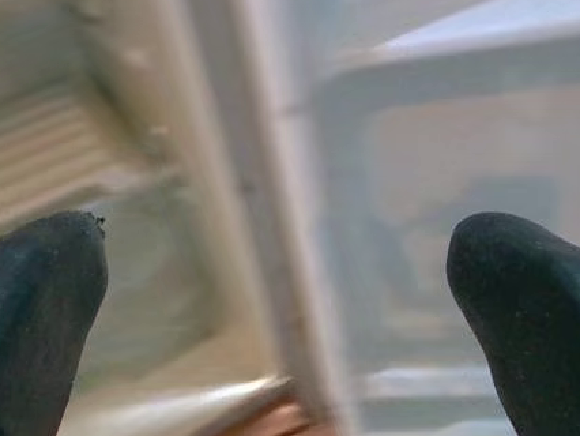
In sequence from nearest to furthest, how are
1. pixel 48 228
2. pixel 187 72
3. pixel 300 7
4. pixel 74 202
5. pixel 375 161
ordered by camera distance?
pixel 48 228 < pixel 300 7 < pixel 375 161 < pixel 187 72 < pixel 74 202

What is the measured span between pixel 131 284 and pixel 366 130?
34.0 cm

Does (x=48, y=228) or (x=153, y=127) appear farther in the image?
(x=153, y=127)

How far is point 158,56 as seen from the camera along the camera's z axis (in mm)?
383

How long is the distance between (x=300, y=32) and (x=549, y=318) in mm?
182

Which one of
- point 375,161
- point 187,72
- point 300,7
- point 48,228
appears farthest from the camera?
point 187,72

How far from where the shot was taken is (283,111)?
24.7cm

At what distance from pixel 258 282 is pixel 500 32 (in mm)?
294

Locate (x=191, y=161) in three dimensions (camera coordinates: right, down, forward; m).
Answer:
(-0.080, -0.045, 0.444)

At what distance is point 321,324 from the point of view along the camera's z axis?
1.136 ft

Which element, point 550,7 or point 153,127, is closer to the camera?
point 550,7

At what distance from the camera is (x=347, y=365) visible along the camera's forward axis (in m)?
0.367

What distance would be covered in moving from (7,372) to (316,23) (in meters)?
0.208

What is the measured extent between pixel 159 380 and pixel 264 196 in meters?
0.279

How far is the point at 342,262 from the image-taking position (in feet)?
1.043

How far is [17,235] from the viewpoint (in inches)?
3.00

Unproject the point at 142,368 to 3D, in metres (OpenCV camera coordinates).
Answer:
(-0.160, 0.163, 0.593)

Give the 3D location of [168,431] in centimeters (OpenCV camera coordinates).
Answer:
(-12.2, 21.4, 55.0)

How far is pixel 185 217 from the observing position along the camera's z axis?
53.2 centimetres

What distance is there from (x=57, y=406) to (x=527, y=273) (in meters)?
0.070

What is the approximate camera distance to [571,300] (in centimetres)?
7.1

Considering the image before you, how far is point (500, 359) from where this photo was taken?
9.1 centimetres
